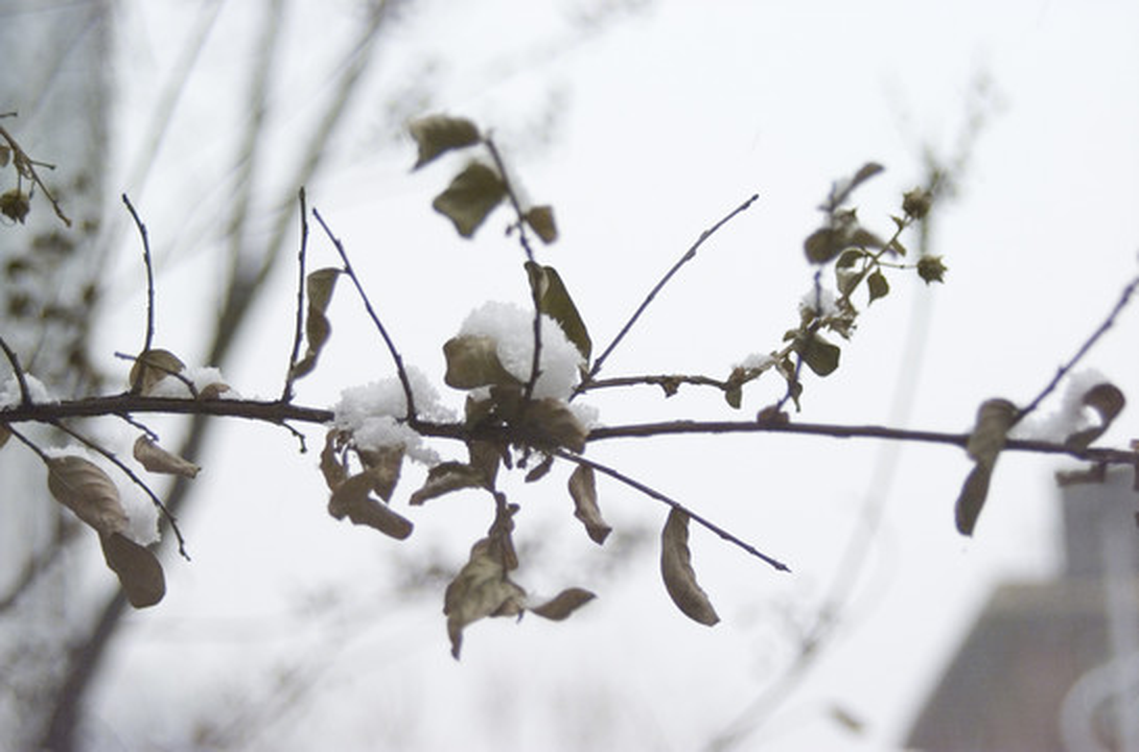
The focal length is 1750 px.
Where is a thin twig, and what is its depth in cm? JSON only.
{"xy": [531, 260], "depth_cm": 51.3}
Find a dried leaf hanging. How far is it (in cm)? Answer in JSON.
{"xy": [983, 458], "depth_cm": 51.9}
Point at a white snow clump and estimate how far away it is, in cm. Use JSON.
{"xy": [521, 347], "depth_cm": 57.3}
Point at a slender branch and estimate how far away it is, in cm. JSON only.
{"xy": [845, 431], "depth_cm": 51.5}
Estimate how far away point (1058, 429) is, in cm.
54.0
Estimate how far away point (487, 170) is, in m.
0.49
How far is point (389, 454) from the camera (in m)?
0.57
